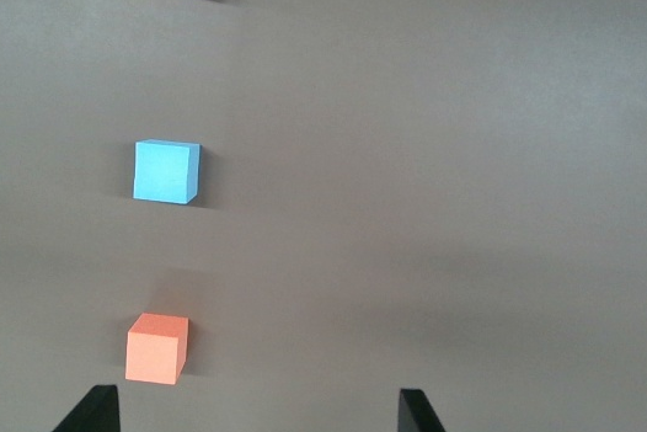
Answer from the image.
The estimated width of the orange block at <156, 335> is 0.072 metres.
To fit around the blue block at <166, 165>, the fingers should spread 0.067 metres.
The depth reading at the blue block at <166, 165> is 0.510 metres.
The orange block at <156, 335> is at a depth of 0.564 metres.
